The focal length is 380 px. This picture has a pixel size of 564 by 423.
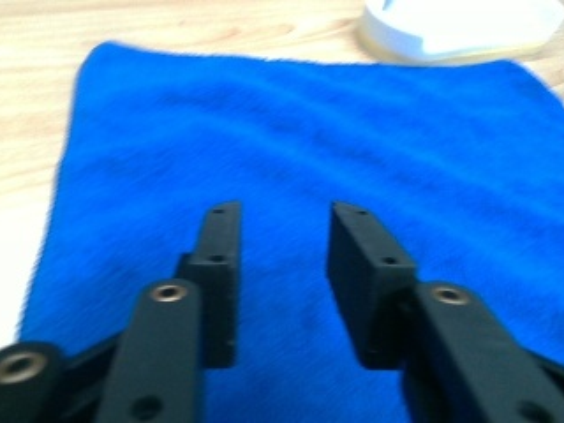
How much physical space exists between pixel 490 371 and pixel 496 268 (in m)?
0.136

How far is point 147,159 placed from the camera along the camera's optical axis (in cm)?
17.1

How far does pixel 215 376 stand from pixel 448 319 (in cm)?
8.7

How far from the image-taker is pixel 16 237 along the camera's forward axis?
14.1cm

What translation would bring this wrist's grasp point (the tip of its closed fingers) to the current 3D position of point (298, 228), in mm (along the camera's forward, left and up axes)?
(53, -7, 0)

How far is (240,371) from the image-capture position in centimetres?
12.9

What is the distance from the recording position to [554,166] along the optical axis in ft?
0.742

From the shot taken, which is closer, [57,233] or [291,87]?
[57,233]

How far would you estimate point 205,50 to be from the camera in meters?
0.240

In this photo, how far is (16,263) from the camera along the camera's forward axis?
5.33 inches

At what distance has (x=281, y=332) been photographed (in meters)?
0.139

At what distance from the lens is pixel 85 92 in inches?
7.47

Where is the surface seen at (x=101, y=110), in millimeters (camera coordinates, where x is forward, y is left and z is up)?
(185, 91, 51)

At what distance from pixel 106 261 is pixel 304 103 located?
0.447 ft

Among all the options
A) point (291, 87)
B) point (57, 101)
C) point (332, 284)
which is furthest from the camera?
point (291, 87)

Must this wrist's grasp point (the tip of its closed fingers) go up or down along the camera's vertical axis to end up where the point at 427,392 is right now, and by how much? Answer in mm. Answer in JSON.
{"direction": "down", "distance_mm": 23}

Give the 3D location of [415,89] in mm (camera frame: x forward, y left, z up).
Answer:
(245, -82, 76)

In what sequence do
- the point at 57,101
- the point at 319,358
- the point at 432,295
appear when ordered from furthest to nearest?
the point at 57,101 → the point at 319,358 → the point at 432,295

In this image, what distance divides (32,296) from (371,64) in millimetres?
230

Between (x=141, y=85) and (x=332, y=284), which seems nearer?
(x=332, y=284)

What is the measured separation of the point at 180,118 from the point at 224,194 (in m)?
0.052

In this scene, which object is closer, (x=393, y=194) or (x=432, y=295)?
(x=432, y=295)

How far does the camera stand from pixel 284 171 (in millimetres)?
185

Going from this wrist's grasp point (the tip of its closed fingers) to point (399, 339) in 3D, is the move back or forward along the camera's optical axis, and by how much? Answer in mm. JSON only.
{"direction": "back", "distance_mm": 34}

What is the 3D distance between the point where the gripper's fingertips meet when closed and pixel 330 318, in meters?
0.049

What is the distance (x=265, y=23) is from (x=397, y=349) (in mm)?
254

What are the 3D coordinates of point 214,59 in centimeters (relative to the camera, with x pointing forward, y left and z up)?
(22.8, 4.1, 9.2)
